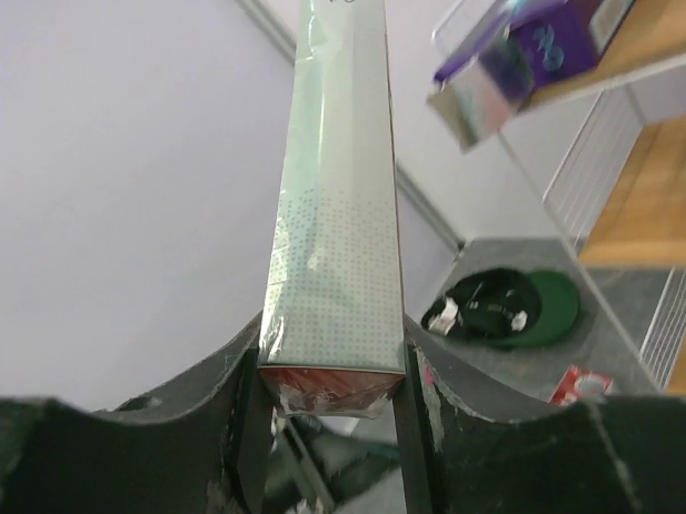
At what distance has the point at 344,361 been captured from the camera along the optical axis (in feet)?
0.342

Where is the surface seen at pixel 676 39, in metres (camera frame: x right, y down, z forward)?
(0.172, -0.112, 0.224)

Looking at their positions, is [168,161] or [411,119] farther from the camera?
[411,119]

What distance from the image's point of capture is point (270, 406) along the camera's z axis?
0.378ft

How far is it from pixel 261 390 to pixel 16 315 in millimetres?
683

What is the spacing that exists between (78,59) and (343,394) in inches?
29.04

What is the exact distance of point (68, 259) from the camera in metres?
0.644

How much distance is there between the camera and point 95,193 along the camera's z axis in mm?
659

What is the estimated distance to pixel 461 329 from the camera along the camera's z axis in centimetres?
72.2

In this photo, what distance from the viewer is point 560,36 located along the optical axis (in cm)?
25.2

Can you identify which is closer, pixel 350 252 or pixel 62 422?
pixel 62 422

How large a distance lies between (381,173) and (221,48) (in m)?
0.728

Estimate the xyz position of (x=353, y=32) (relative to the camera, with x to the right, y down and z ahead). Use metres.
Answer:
(0.004, -0.087, 0.169)

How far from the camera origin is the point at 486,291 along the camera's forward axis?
77.2 centimetres

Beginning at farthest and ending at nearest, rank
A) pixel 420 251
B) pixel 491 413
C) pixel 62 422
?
pixel 420 251 → pixel 491 413 → pixel 62 422

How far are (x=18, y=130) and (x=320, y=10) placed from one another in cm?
63.2

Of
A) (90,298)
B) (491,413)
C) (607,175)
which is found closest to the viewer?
(491,413)

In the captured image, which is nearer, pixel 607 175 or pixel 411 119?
pixel 607 175

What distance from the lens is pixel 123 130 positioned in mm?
675

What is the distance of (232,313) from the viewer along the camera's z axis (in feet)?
2.543

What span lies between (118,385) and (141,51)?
21.06 inches

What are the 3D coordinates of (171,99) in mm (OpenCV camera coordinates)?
(-282, -259, 709)

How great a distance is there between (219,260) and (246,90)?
30.6 centimetres
